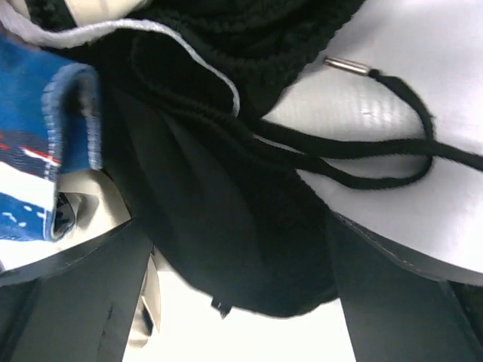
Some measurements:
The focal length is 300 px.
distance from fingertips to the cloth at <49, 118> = 3.6in.
